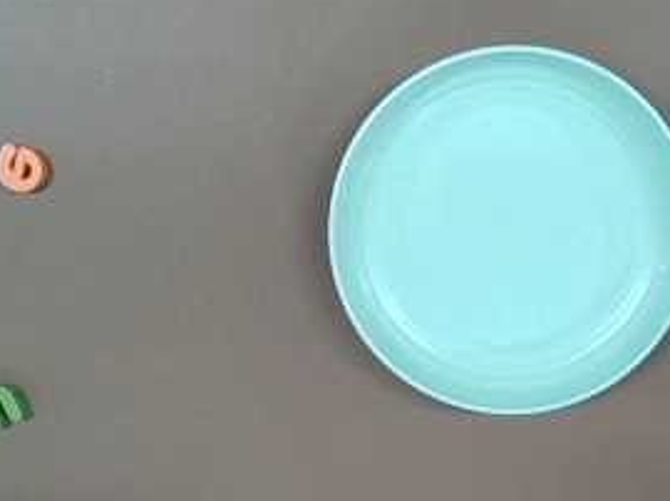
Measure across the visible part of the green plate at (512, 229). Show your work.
Actual size ≈ 20.0 cm
Edge pixels: (513, 45), (513, 415)
Size in pixels = 415 − 45 = 370 px
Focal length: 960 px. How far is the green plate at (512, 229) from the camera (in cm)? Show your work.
Depth = focal length × actual size / size in pixels = 960 × 20.0 / 370 = 51.9 cm
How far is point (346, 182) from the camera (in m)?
0.514
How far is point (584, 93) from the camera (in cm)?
50.9
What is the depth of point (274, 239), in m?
0.544
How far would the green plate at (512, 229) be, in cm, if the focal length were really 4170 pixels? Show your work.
Depth = focal length × actual size / size in pixels = 4170 × 20.0 / 370 = 225.4 cm
